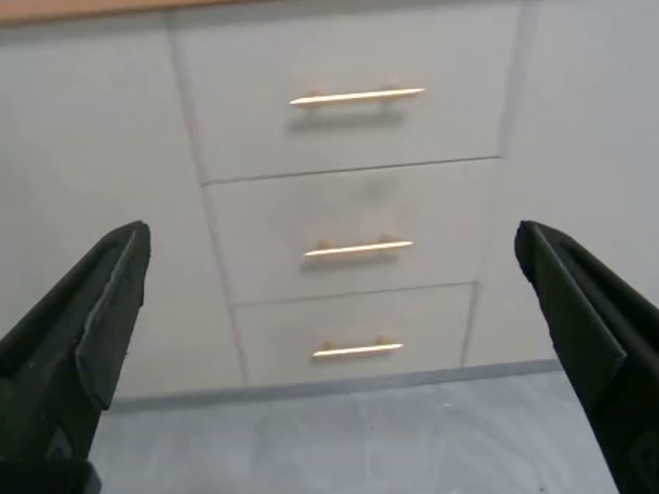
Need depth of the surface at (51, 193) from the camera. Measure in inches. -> Approximately 24.8 in
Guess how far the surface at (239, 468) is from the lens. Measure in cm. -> Approximately 84.3 cm
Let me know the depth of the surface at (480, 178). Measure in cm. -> Approximately 70.4 cm
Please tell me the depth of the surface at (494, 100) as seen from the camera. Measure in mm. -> Approximately 627 mm
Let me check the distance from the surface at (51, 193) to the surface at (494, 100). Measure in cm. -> Approximately 58.9 cm
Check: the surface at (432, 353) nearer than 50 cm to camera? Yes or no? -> No
